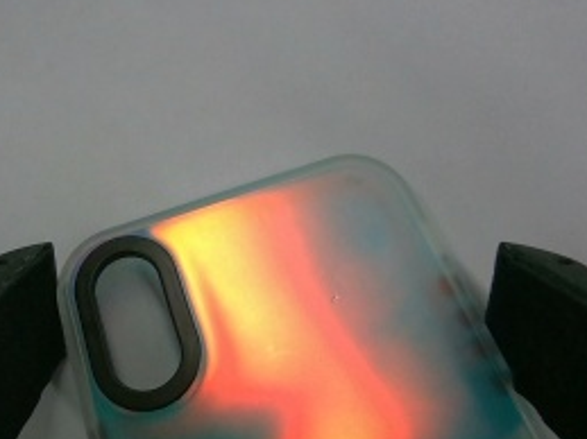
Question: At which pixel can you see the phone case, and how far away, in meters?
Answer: (295, 338), 0.100 m

